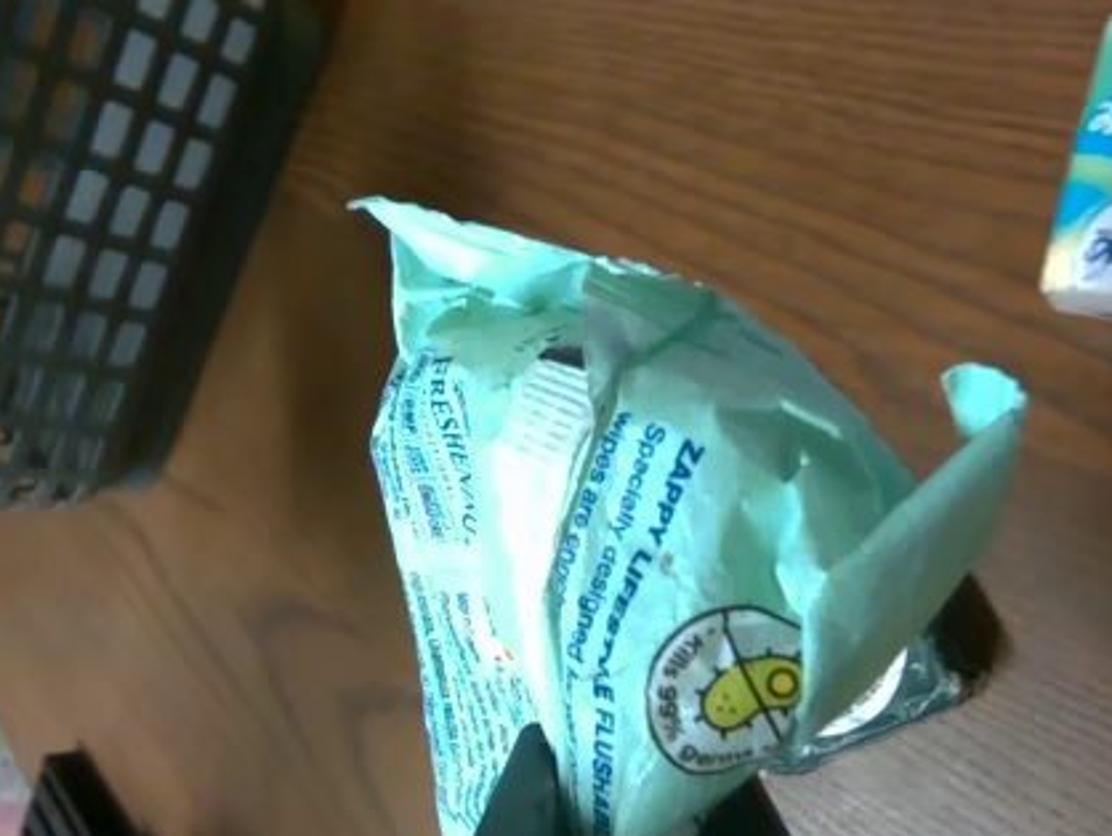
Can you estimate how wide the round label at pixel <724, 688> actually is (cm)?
About 1.1cm.

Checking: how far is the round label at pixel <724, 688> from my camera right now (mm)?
About 64mm.

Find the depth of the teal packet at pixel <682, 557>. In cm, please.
About 6.4cm.

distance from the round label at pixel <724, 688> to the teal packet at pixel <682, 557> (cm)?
About 1.0cm.

